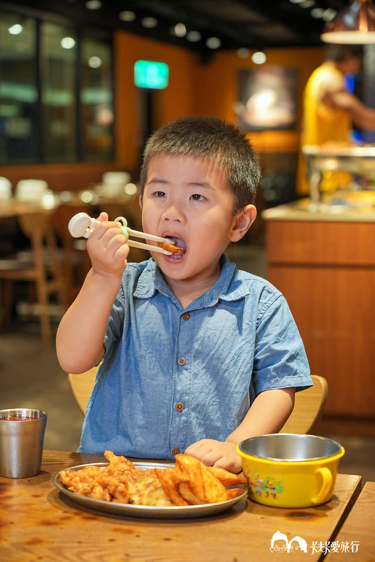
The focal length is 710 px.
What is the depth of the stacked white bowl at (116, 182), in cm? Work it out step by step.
Opposite edges: (102, 180), (130, 180)
Real size ≈ 32.0 cm
Apparent size = 130 - 102 = 28 px
Depth = focal length × real size / apparent size = 710 × 32.0 / 28 = 811.4 cm
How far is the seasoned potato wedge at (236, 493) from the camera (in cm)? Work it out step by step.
Opposite edges: (226, 494), (244, 490)
Real size ≈ 2.3 cm
Apparent size = √((244 - 226)² + (494 - 490)²) = 18 px
Depth = focal length × real size / apparent size = 710 × 2.3 / 18 = 90.7 cm
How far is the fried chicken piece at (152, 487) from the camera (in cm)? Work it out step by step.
Opposite edges: (129, 500), (170, 500)
Real size ≈ 5.1 cm
Apparent size = 170 - 129 = 41 px
Depth = focal length × real size / apparent size = 710 × 5.1 / 41 = 88.3 cm
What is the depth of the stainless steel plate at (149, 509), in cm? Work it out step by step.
Opposite edges: (52, 480), (245, 497)
Real size ≈ 23.3 cm
Apparent size = √((245 - 52)² + (497 - 480)²) = 194 px
Depth = focal length × real size / apparent size = 710 × 23.3 / 194 = 85.3 cm
